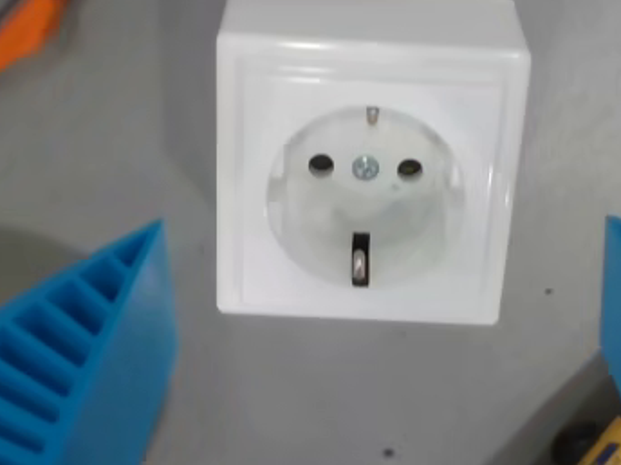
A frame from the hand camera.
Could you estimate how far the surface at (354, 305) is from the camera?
227 mm
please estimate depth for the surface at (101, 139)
267 mm
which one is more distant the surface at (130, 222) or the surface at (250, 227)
The surface at (130, 222)
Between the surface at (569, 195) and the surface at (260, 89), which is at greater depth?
The surface at (569, 195)
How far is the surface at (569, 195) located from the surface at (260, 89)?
97 mm
